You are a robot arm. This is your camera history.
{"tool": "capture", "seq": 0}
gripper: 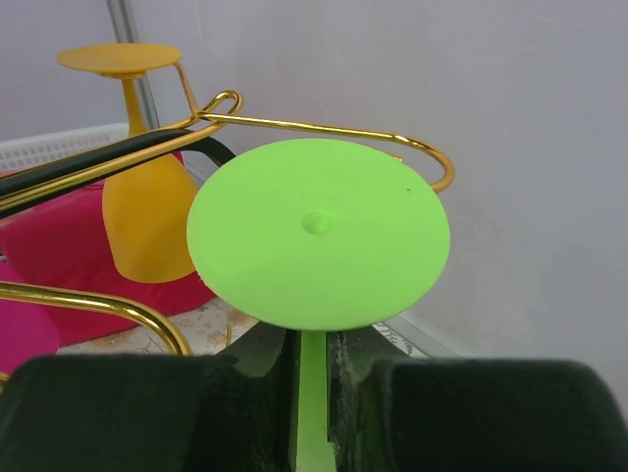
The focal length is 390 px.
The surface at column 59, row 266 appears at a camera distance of 16.1 inches.
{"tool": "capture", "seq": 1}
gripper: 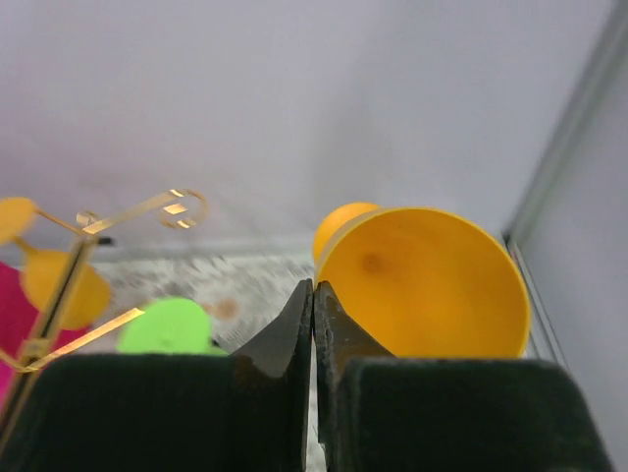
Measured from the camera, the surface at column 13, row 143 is 21.9 inches away.
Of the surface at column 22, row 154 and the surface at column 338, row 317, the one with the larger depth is the surface at column 22, row 154.
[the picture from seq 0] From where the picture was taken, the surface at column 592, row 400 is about 1.3 inches away.
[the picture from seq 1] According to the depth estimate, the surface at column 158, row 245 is 29.5 inches from the camera.
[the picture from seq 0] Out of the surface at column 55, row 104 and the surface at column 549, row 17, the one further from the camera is the surface at column 55, row 104.
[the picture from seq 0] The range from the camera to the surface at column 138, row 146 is 6.7 inches.
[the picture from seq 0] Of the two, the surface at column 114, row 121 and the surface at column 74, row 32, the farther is the surface at column 114, row 121.
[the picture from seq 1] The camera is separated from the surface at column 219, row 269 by 27.9 inches.
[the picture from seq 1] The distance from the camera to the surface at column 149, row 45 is 17.7 inches.
